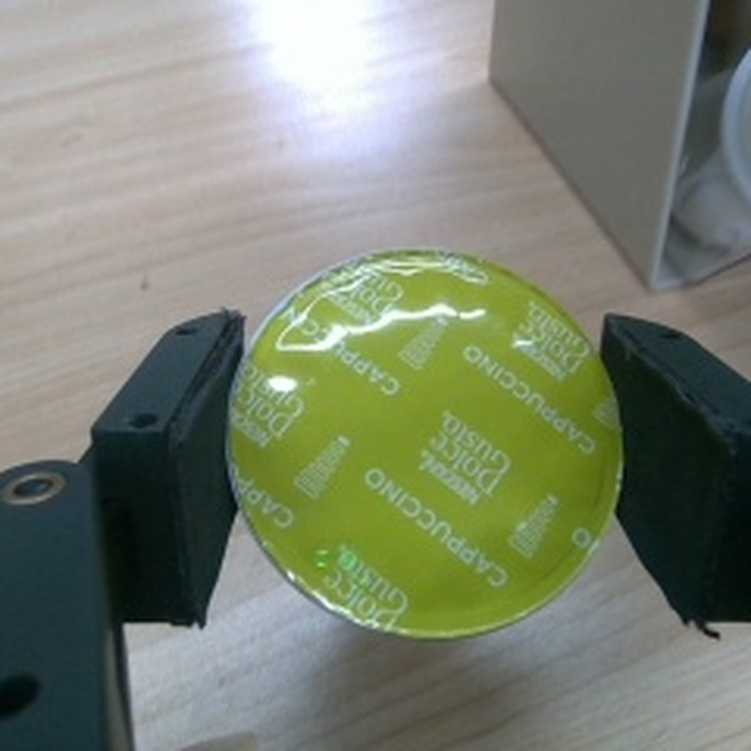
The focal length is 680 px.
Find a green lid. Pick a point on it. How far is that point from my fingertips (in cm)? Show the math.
Where the fingertips would meet: pixel (408, 346), depth: about 10.8 cm
Green lid: pixel (427, 439), depth: about 8.0 cm
Ahead = object depth - fingertip depth = 8.0 - 10.8 = -2.8 cm
Right of the fingertips: about 0.1 cm
Down from the fingertips: about 1.2 cm
Distance = sqrt(ahead^2 + right^2 + down^2) = sqrt((-2.8)^2 + 0.1^2 + 1.2^2) = 3.0 cm
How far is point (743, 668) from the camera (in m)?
0.144
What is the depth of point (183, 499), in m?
0.071
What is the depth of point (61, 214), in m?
0.238
